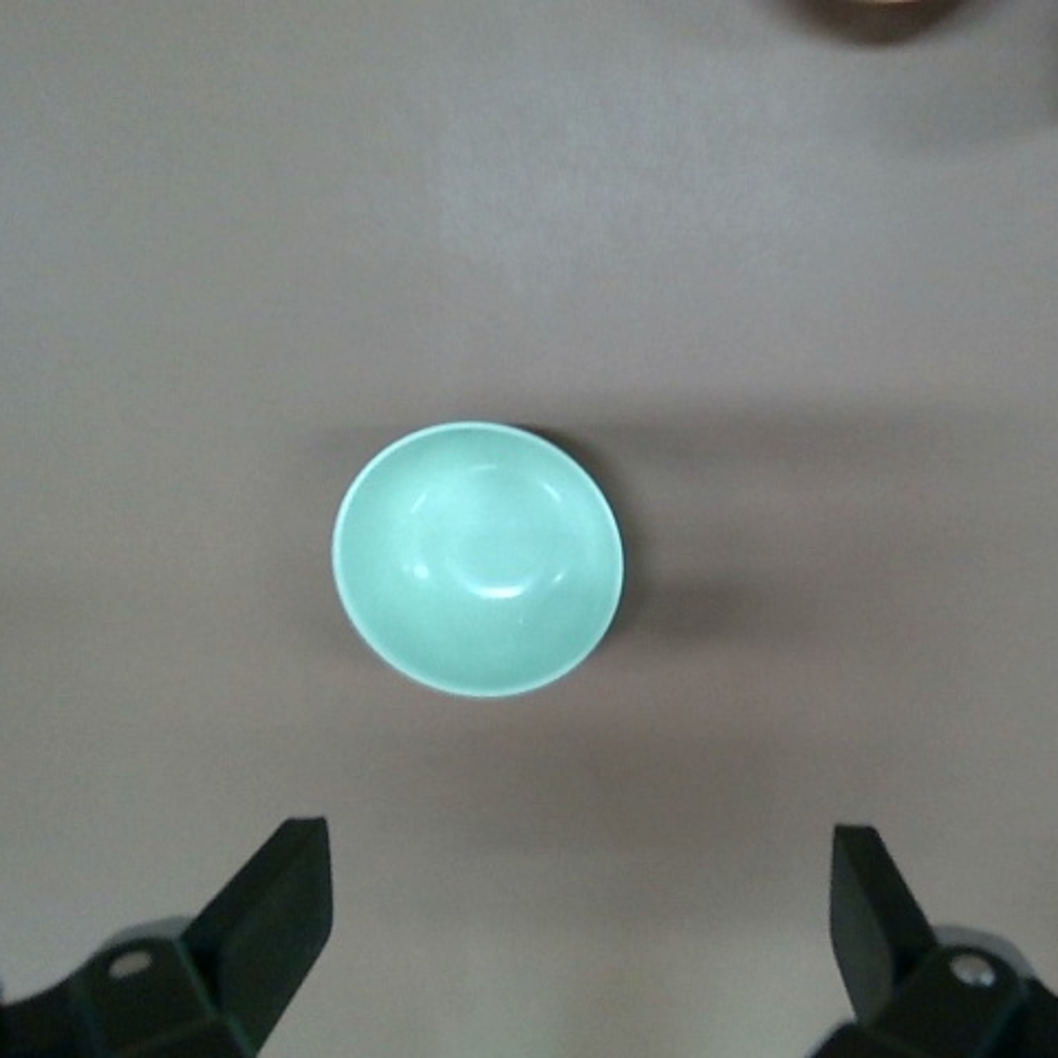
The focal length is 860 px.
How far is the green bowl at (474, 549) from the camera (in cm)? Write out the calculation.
Actual size ≈ 13.7 cm
Opposite edges: (333, 559), (622, 559)
Size in the image = 622 − 333 = 289 px
Distance from the camera = focal length × actual size / size in the image = 860 × 13.7 / 289 = 40.8 cm
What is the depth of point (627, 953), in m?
0.524
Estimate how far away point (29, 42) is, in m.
0.385
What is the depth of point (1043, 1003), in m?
0.103
